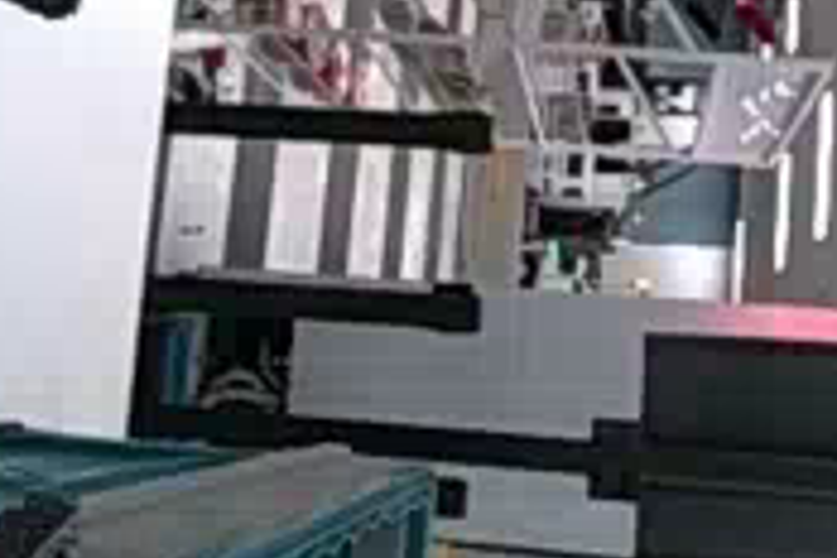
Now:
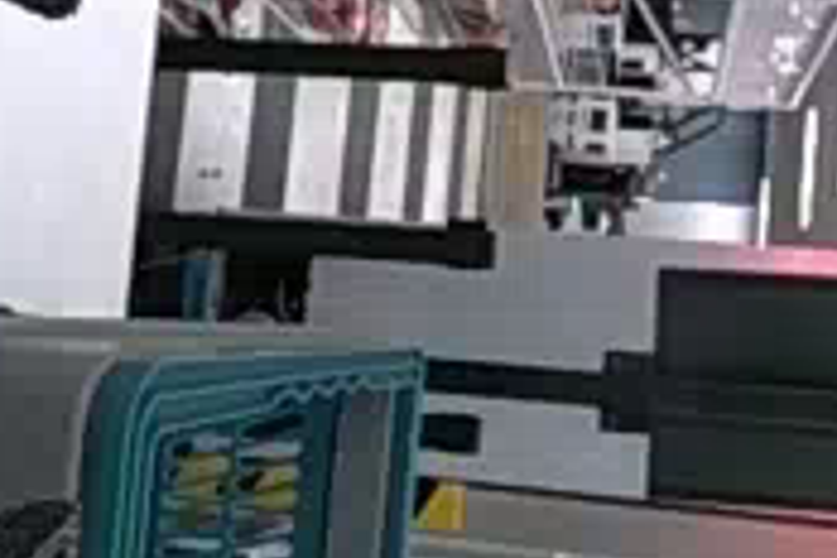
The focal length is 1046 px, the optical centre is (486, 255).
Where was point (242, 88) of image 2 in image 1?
[224, 146]
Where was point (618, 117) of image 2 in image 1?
[594, 161]
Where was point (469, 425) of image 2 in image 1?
[455, 490]
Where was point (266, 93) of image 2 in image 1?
[249, 153]
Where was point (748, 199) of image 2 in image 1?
[723, 242]
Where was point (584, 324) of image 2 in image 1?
[567, 382]
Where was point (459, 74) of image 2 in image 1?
[444, 138]
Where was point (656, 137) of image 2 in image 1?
[632, 180]
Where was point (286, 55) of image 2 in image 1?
[270, 119]
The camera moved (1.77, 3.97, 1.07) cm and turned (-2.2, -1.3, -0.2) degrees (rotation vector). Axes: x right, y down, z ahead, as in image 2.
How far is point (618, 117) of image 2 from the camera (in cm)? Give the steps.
Same point in image 1: (594, 161)
Lens distortion: small
Without the rotation = (594, 161) rotated by (2.2, 1.3, 0.2) degrees = (619, 120)
Shift in y = 120 - 117 = 3 px, too small to triangulate
Depth ~ 528.0 cm
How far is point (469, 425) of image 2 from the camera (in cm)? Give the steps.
Same point in image 1: (455, 490)
Lens distortion: small
Without the rotation = (455, 490) rotated by (2.2, 1.3, 0.2) degrees = (478, 448)
Shift in y = 448 - 425 = 23 px
Pixels from centre = 448 - 255 = 193 px
Depth = (focal length * move down - pixels from centre * move ahead) / shift = (1046 * 3.97 - 193 * 1.07) / 23 = (4152.62 - 206.51) / 23 = 3946.11 / 23 = 171.6 cm
